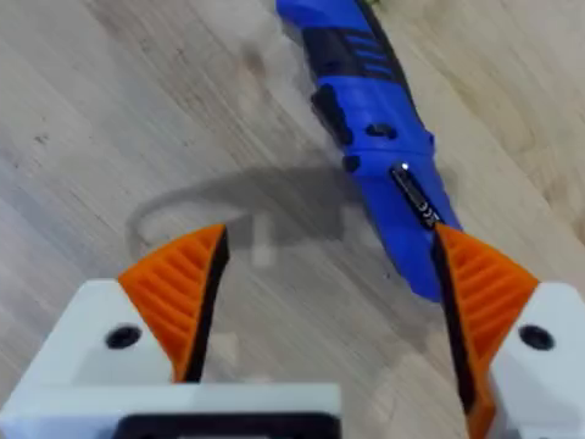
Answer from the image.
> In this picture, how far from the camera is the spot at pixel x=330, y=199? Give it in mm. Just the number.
285
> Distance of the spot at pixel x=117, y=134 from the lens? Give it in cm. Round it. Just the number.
27
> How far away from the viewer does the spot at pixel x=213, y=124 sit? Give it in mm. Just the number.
274
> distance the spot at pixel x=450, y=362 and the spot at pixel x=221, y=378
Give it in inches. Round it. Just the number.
6
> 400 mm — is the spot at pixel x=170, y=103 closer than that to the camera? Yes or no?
yes
